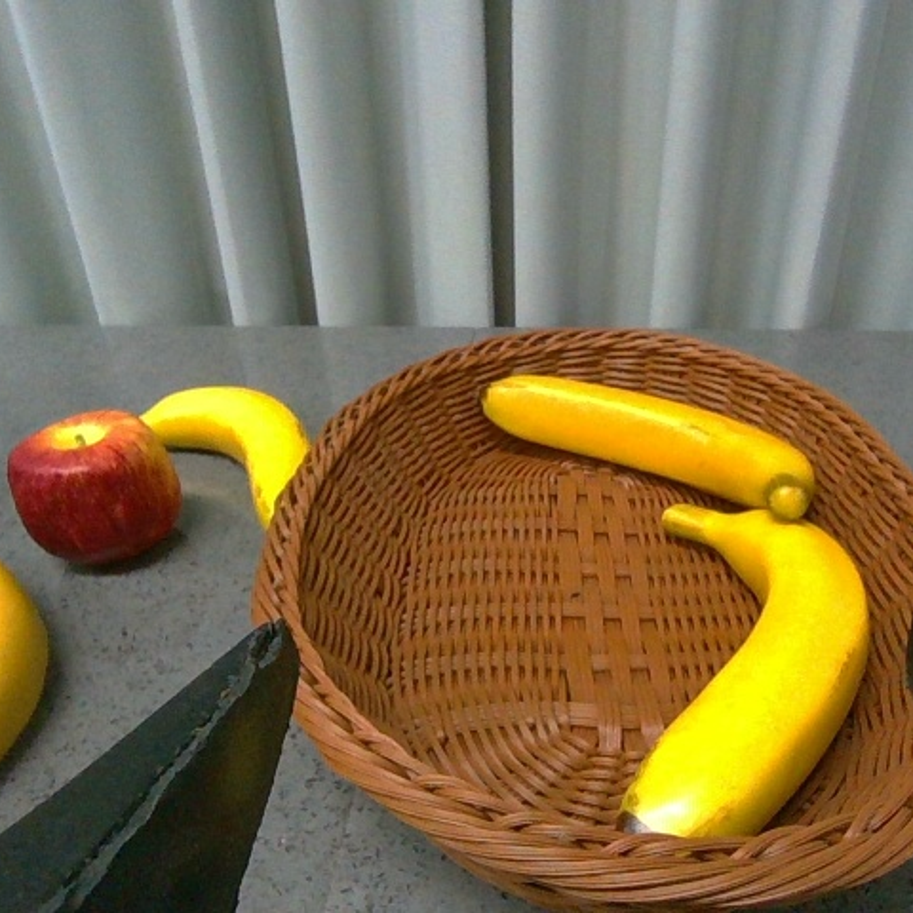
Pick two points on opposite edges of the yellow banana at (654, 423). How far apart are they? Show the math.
Actual span ~ 3.8 cm
Endpoints: (641, 468), (662, 397)
Span in pixels = sqrt((662 - 641)**2 + (468 - 397)**2) = 74 px
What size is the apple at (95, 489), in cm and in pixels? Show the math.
Actual span ~ 7.1 cm
Endpoints: (69, 416), (121, 559)
Span in pixels = sqrt((121 - 69)**2 + (559 - 416)**2) = 152 px
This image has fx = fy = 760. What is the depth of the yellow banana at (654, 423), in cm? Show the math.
Depth = focal length * actual span / span in pixels = 760 * 3.8 / 74 = 39.0 cm
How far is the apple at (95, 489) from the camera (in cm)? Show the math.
Depth = focal length * actual span / span in pixels = 760 * 7.1 / 152 = 35.5 cm
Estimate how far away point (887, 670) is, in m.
0.258
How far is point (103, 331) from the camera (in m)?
0.645
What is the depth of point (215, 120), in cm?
57.5
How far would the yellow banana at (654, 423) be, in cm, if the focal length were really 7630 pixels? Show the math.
Depth = focal length * actual span / span in pixels = 7630 * 3.8 / 74 = 391.8 cm
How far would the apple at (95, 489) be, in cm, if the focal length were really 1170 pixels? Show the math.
Depth = focal length * actual span / span in pixels = 1170 * 7.1 / 152 = 54.7 cm
